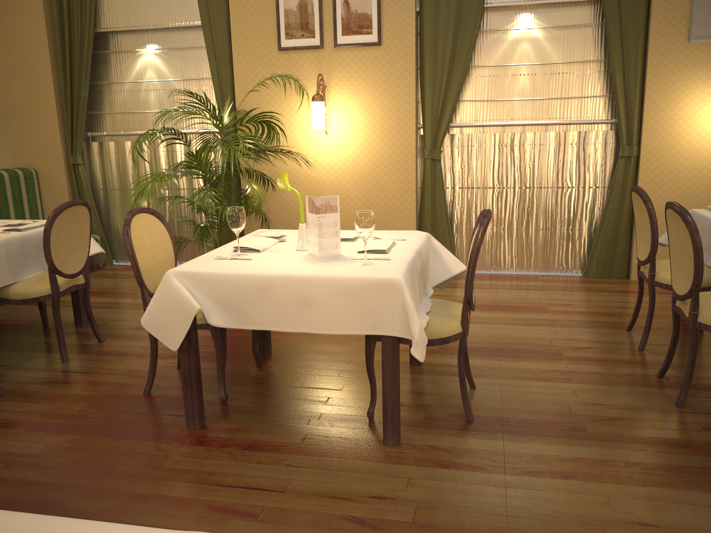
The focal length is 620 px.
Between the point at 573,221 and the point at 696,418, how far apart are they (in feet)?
9.39

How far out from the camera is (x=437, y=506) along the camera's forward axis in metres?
2.21

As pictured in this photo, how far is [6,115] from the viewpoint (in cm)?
603

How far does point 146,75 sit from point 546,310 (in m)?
4.35

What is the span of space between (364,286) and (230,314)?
0.60 meters

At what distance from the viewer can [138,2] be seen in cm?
575

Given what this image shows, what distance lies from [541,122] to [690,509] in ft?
12.4

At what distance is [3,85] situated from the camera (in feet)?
19.6

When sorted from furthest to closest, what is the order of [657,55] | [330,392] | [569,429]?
[657,55] → [330,392] → [569,429]

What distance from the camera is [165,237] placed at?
132 inches

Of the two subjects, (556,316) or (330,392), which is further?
(556,316)

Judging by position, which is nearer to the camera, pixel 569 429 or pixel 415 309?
pixel 415 309

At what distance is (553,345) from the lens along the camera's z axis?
148 inches

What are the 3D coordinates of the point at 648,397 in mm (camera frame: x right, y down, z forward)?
(1440, 644, 3030)

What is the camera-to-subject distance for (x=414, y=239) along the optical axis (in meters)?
3.20

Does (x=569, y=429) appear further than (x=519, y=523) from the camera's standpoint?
Yes

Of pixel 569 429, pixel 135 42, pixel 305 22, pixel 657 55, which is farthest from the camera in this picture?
pixel 135 42

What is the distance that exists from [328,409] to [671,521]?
4.94ft

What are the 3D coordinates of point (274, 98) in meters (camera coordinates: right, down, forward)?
(-0.73, -1.52, 5.56)

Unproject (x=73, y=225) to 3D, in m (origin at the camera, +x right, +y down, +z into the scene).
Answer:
(-1.70, -0.25, 3.71)

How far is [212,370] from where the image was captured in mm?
3512

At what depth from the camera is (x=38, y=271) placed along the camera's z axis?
12.5 feet

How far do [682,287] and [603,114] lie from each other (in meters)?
2.74
